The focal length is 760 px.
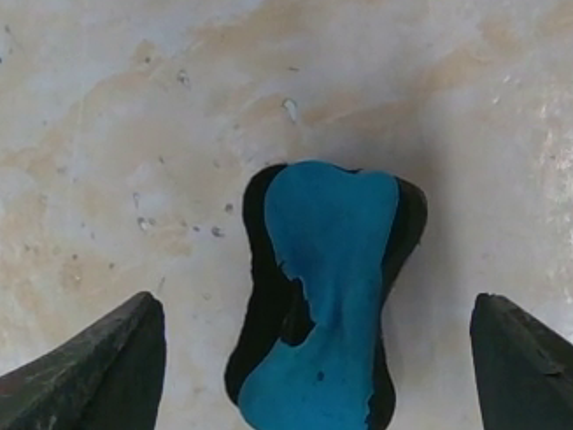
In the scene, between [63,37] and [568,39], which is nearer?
[568,39]

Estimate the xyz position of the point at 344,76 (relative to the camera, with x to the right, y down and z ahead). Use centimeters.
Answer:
(1.6, -3.7, 20.3)

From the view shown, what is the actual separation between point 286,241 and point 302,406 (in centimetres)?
4.3

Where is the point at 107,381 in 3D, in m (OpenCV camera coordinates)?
(-0.025, 0.024, 0.110)

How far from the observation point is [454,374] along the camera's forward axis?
212 mm

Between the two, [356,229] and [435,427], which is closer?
[356,229]

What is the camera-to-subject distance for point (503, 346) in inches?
4.69

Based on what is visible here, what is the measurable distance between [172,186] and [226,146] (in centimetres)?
2.0

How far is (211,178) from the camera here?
8.42 inches

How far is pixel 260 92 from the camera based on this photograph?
20.8 cm

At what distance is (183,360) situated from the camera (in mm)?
224

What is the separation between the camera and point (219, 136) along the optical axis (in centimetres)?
21.2

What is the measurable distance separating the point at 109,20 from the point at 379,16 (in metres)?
0.074

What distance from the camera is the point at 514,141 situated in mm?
198

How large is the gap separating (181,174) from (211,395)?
6.5 cm

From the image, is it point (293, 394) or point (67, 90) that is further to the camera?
point (67, 90)

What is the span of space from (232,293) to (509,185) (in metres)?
0.083

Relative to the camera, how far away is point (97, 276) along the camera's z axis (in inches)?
8.82

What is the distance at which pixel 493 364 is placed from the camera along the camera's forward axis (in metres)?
0.128

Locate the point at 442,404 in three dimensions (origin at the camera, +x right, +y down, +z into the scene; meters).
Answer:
(0.045, 0.054, 0.214)

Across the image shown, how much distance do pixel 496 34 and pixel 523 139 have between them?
0.029 meters
